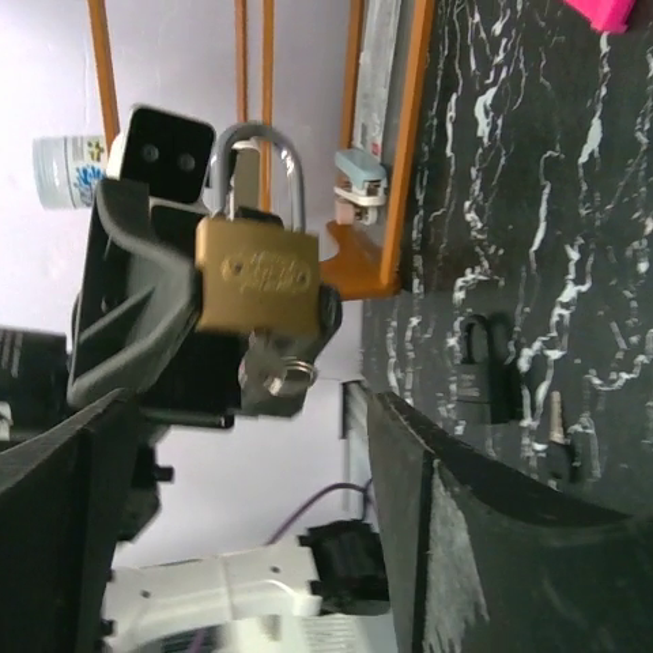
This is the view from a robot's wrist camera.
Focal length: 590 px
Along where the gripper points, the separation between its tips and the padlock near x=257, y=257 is 4 cm.
